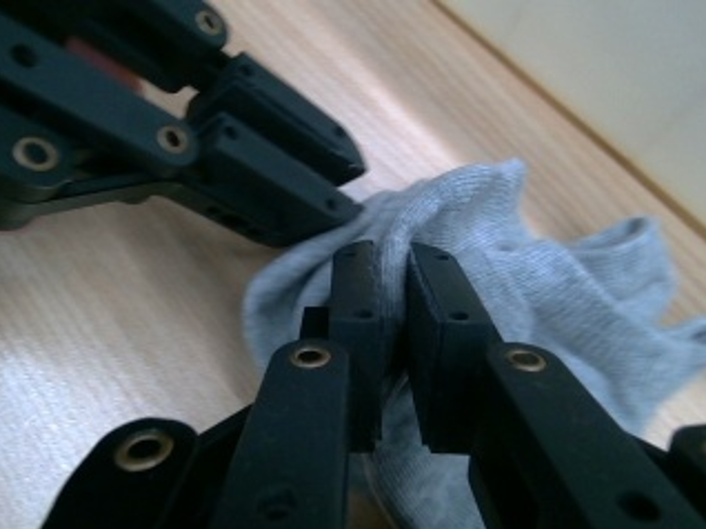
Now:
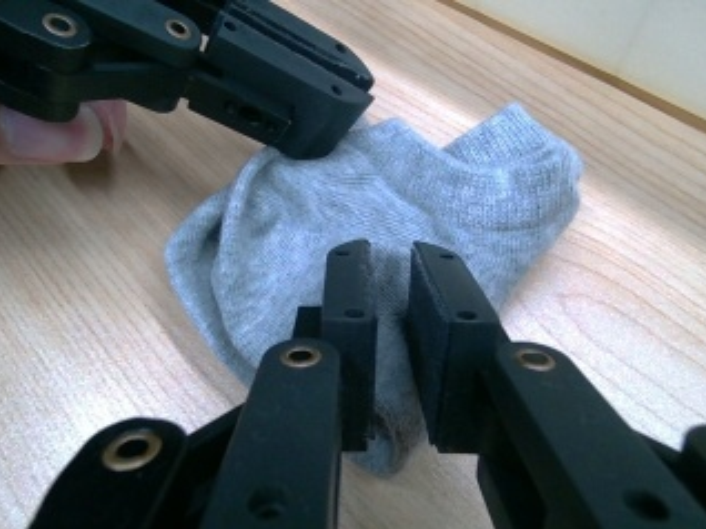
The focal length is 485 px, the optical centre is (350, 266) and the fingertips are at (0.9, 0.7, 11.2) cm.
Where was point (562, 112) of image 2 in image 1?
[572, 190]
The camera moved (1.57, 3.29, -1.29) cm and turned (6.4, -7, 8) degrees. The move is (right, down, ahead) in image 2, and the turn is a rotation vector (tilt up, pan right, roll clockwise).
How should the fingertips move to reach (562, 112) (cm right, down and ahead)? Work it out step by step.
Same point in image 1: (572, 190)
Lens distortion: small
Corrected for the turn = (572, 190) rotated by (-6.4, 7, -8) degrees = (634, 206)
Parallax in y = 206 - 112 = 94 px
Pixels from centre = 206 - 266 = -60 px
Depth = (focal length × move down - pixels from centre × move ahead) / parallax = (485 × 3.29 - (-60) × (-1.29)) / 94 = (1595.65 - 77.4) / 94 = 1518.25 / 94 = 16.2 cm
Right of the camera = (x - centre x) × depth / focal length = (562 - 350) × 16.2 / 485 = 7.1 cm
Down from the camera = (y - centre y) × depth / focal length = (112 - 266) × 16.2 / 485 = -5.1 cm
Offset = (right, down, depth) - fingertips = (7.1, -5.1, 16.2) - (0.9, 0.7, 11.2) = (6.2, -5.8, 5.0) cm
Would the fingertips close on that exact spot? no
